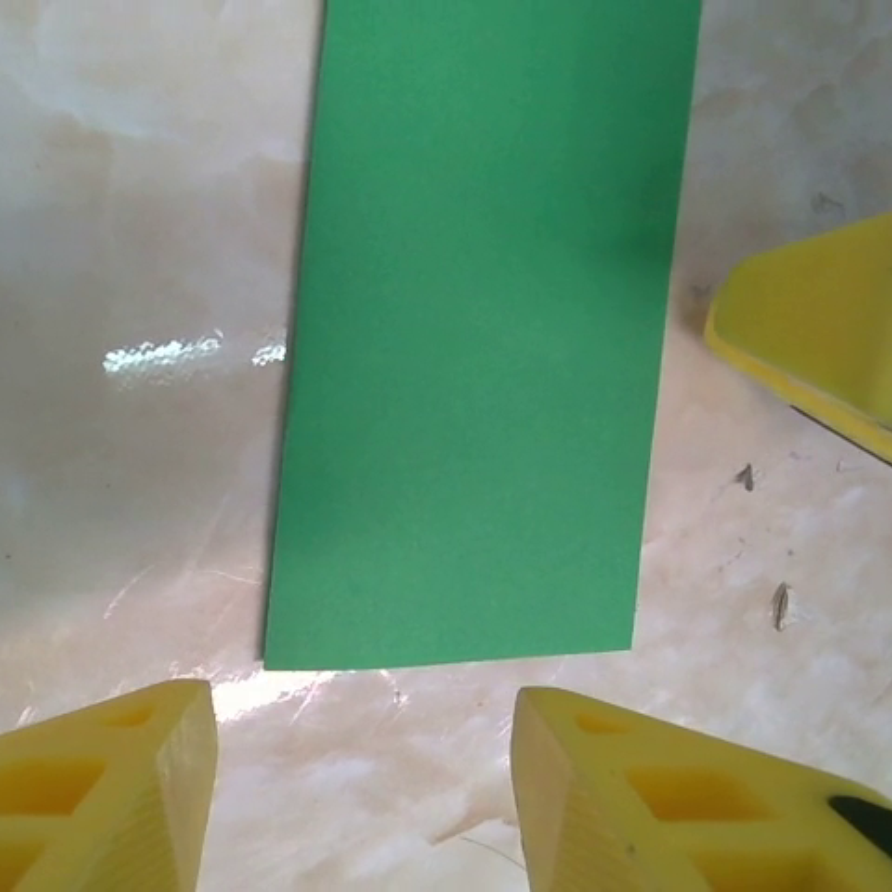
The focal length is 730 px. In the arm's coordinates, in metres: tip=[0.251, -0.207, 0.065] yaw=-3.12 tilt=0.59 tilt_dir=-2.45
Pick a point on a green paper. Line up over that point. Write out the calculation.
Green paper: pixel (502, 138)
Going straight down, the gripper lands at: (234, 604)
Gap right in the image ≈ 0.058 m
Gap up in the image ≈ 0.095 m
Image right, in the arm's axes = (cos(yaw), sin(yaw)) = (cos(-3.12), sin(-3.12)) = (-1.000, -0.022)
Image up, in the arm's axes = (-sin(yaw), cos(yaw)) = (0.022, -1.000)
Move = gap right × image right + gap up × image up = 0.058 × (-1.000, -0.022) + 0.095 × (0.022, -1.000) = (-0.056, -0.096) m
Target = tip + move = (0.251, -0.207) + (-0.056, -0.096) = (0.195, -0.303) m
Length of the move = √((-0.056)² + (-0.096)²) = 0.111 m
Lined up before the move (within 0.02 m)? 0.111 ≥ 0.02, so no
